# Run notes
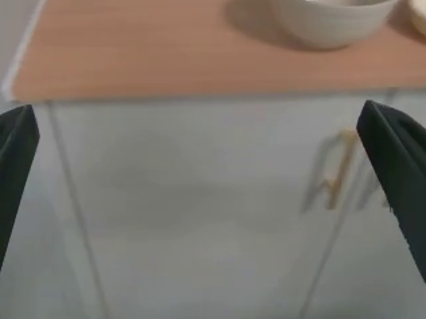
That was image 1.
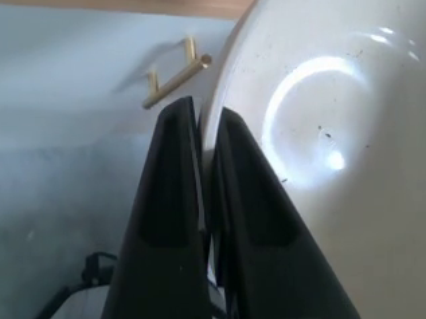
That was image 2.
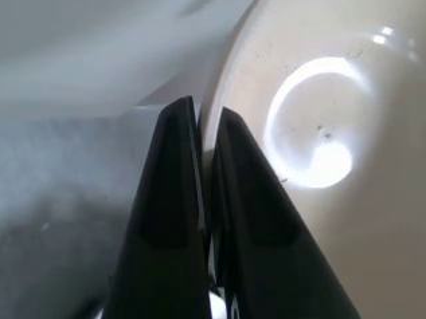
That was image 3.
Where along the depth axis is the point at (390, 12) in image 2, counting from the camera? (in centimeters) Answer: 15.2 cm
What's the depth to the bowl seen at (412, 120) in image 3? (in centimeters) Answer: 17.4 cm
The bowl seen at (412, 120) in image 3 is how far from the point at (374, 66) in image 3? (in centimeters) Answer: 2.6 cm
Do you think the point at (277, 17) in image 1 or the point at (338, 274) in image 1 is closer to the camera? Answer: The point at (277, 17) in image 1
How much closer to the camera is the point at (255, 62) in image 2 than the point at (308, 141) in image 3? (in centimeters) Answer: 3.3 cm
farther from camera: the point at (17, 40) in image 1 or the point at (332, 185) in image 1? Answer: The point at (332, 185) in image 1
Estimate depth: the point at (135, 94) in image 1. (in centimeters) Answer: 42.6 cm
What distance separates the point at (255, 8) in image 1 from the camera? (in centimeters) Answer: 56.1 cm
